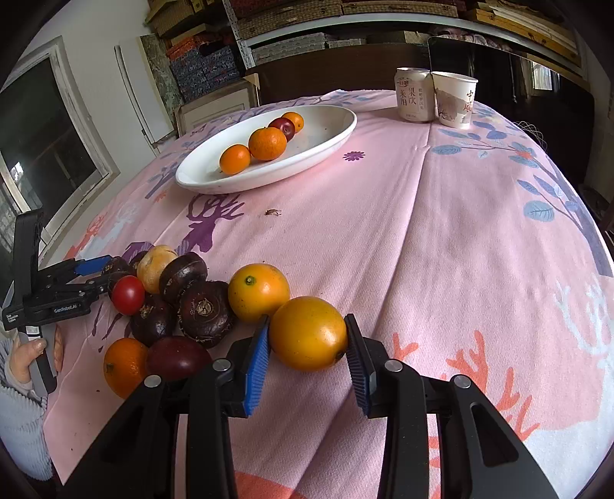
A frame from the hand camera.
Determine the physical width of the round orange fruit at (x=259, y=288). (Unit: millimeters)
Just about 35 millimeters.

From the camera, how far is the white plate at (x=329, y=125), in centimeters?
That's 31.2 centimeters.

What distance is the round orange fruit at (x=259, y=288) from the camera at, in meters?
Maybe 0.122 meters.

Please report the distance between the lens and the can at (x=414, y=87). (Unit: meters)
That's 0.254 meters.

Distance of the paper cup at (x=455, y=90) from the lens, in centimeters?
Roughly 21.6 centimeters.

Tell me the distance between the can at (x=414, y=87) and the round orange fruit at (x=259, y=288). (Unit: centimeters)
Best guess: 35.5 centimeters.

